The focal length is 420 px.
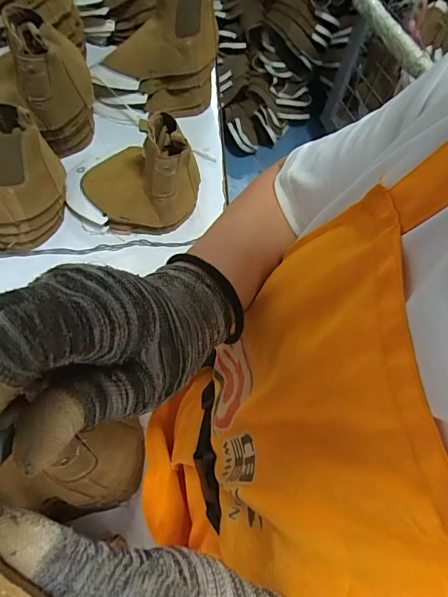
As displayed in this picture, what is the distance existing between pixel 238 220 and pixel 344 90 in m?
1.626

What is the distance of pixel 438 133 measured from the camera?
0.211 m

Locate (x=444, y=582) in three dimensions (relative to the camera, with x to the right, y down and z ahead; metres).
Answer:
(0.086, 0.111, 0.163)

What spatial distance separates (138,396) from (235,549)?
0.570 ft

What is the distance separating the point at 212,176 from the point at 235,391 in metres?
0.589

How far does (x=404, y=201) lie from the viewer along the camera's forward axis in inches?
8.46

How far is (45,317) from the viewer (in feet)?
0.459

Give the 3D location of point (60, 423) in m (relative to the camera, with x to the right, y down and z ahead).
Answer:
(-0.059, 0.045, 0.149)

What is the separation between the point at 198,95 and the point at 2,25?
0.373 metres

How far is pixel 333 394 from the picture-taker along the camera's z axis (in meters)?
0.220

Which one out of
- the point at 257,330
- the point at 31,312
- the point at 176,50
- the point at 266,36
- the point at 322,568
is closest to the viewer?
the point at 31,312

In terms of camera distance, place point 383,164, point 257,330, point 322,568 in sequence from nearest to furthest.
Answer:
point 322,568 < point 383,164 < point 257,330

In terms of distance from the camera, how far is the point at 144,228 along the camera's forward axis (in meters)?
0.738

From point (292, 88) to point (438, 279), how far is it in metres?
2.008

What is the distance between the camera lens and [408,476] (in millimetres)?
180

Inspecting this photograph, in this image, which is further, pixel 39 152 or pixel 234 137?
pixel 234 137

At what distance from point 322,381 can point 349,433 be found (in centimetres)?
3.0

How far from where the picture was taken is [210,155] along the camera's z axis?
84.1 centimetres

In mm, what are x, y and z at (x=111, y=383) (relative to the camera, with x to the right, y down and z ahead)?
(-47, 35, 172)

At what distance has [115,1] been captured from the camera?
0.887 meters

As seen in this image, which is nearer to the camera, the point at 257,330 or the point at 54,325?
the point at 54,325

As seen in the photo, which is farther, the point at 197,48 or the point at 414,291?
the point at 197,48

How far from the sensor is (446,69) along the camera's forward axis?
222 mm
